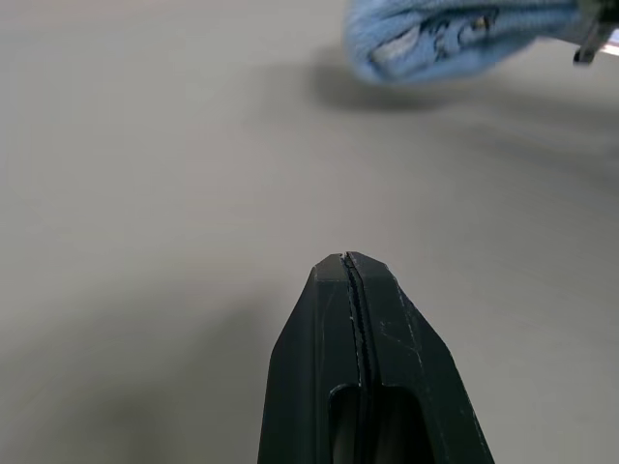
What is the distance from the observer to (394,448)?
0.200 ft

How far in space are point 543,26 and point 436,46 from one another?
60 mm

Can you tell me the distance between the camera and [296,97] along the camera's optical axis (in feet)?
0.971

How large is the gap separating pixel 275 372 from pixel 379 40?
21.6 cm

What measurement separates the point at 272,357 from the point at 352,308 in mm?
17

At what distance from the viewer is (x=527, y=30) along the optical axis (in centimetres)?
21.8

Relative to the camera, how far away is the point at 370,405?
6.0 centimetres

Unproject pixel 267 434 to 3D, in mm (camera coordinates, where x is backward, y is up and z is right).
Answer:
(-54, -29, -6)

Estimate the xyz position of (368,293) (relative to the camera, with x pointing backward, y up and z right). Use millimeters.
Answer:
(-73, -11, 11)

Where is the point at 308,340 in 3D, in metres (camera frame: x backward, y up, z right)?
(-0.064, -0.018, 0.000)

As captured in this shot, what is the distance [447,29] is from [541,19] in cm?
5.2

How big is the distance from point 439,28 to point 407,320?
0.209 meters

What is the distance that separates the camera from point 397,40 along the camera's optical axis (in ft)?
0.727

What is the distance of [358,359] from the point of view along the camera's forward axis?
0.202 ft

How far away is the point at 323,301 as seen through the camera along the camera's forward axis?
0.071 m

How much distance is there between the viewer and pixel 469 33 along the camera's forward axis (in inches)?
8.63

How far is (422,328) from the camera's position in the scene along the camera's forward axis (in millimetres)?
68

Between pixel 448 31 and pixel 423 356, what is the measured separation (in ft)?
0.712
